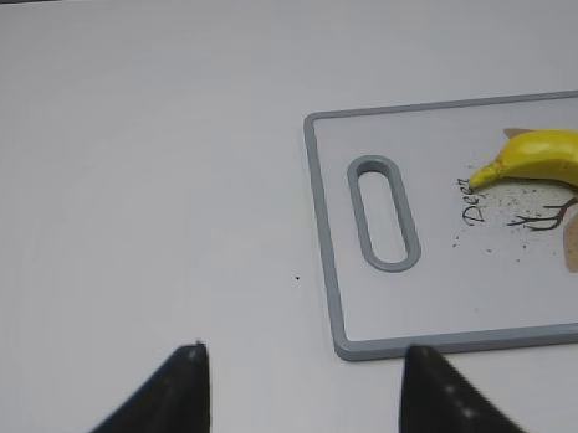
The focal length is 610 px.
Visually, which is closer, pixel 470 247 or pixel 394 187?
pixel 470 247

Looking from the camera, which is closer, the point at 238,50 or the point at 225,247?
the point at 225,247

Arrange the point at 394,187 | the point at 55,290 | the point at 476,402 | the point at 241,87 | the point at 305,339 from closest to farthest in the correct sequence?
the point at 476,402, the point at 305,339, the point at 55,290, the point at 394,187, the point at 241,87

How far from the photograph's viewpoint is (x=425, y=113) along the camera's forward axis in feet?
1.657

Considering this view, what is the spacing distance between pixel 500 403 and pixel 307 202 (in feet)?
1.191

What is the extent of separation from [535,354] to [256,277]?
181mm

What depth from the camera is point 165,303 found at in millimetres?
401

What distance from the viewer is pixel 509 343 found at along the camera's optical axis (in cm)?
37.0

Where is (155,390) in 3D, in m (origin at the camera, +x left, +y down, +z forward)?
(0.022, 0.028, 0.099)

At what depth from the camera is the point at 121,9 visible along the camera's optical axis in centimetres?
63.4

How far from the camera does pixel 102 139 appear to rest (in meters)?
0.506

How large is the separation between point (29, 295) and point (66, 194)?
9.2cm

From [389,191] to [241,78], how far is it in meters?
0.186

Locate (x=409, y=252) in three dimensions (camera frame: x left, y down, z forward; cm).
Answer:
(-8.2, 2.4, 41.2)

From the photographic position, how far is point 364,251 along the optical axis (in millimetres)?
415

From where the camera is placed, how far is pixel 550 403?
13.70 inches

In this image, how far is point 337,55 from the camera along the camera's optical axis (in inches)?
22.40

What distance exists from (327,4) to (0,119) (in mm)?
328

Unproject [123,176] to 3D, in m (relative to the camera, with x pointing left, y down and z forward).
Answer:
(0.129, -0.031, 0.478)

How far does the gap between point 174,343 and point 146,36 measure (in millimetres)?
342

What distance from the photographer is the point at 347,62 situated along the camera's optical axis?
561 mm

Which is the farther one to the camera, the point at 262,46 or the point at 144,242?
the point at 262,46

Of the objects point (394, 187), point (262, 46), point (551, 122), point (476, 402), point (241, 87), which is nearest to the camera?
point (476, 402)
